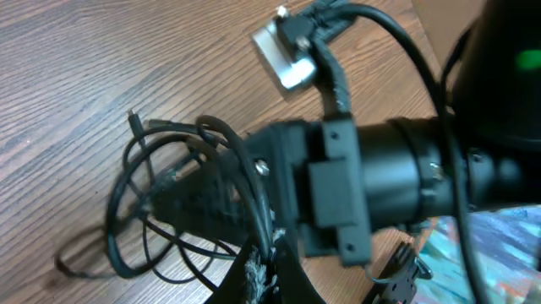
Q1. Range to the surface at [329, 206]? Report lengths in cm. Use a full sentence.
A1. The surface at [329, 206] sits 11.1 cm from the camera.

Q2. Measure the straight-line distance from the surface at [329, 206] to the surface at [33, 154]. Report lengths in cm. Use a full sentence.
A2. The surface at [33, 154] lies at a distance from the surface at [329, 206] of about 30.6 cm.

Q3. Work out whether the surface at [33, 154] or the surface at [397, 51] is the more distant one. Use a full sentence.
A3. Looking at the surface at [33, 154] and the surface at [397, 51], the one further back is the surface at [397, 51].

Q4. Give me the depth of the surface at [36, 44]. Report lengths in cm. Use a full sentence.
A4. The depth of the surface at [36, 44] is 28.1 cm.

Q5. How far are the surface at [502, 233] and the surface at [36, 44] from each other? Report lengths in cm. Use a full sentence.
A5. The estimated distance from the surface at [36, 44] to the surface at [502, 233] is 118.9 cm.

Q6. distance camera the surface at [502, 233]
Report lengths in cm. Use a full sentence.
A6. The surface at [502, 233] appears at a camera distance of 85.8 cm.

